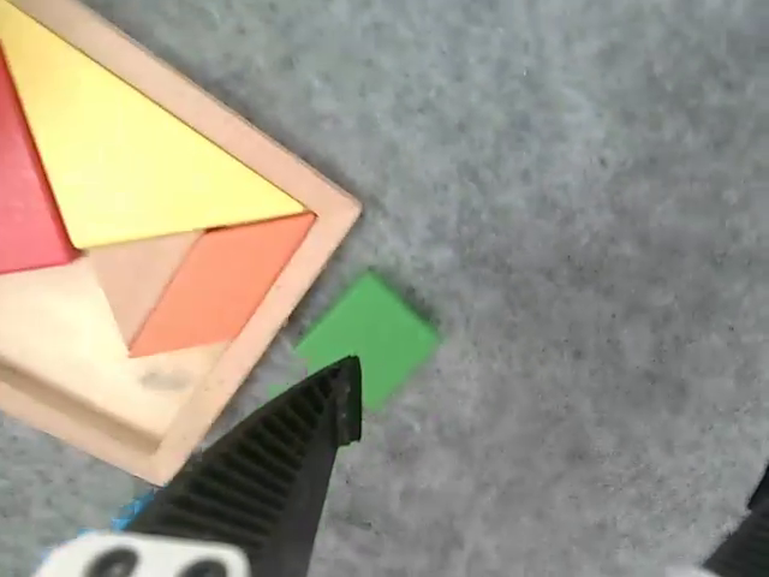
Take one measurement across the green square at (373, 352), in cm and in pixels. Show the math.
Real span ≈ 3.8 cm
Endpoints: (329, 310), (404, 381)
Span in pixels = √((404 − 329)² + (381 − 310)²) = 103 px
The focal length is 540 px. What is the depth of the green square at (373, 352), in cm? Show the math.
Distance from the camera = focal length × real span ÷ span in pixels = 540 × 3.8 ÷ 103 = 19.9 cm
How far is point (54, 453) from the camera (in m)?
0.200
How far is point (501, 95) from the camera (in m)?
0.178
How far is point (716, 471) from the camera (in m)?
0.237
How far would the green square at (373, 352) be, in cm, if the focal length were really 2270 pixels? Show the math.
Distance from the camera = focal length × real span ÷ span in pixels = 2270 × 3.8 ÷ 103 = 83.7 cm
